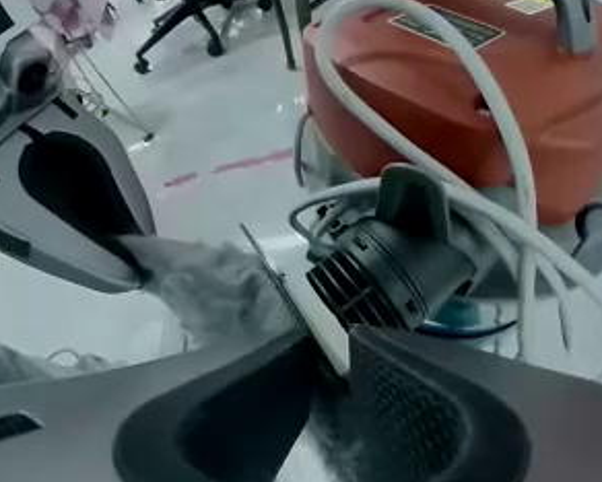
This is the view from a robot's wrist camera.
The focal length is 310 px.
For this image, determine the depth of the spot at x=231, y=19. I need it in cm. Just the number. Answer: 119.0
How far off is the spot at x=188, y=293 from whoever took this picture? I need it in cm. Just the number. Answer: 15.9
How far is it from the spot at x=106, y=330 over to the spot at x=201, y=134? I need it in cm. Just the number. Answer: 56.3
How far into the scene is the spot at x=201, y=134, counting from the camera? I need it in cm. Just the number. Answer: 85.6
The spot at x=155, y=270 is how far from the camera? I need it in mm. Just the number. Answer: 165
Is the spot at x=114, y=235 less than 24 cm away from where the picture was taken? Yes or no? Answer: yes
